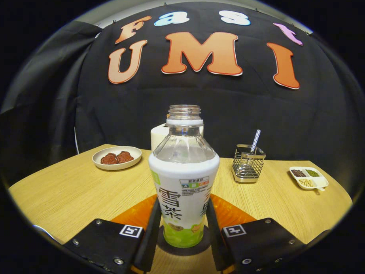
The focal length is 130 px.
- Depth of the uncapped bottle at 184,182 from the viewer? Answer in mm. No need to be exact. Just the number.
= 82
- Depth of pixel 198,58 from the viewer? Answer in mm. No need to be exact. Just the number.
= 432
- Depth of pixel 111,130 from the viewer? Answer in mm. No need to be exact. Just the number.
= 657
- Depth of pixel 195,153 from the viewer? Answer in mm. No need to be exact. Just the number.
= 89
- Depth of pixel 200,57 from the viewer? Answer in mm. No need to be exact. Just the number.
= 430
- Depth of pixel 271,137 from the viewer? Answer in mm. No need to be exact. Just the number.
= 431
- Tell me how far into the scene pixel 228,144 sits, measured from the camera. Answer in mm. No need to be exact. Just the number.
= 485
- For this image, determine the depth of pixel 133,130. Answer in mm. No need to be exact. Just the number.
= 607
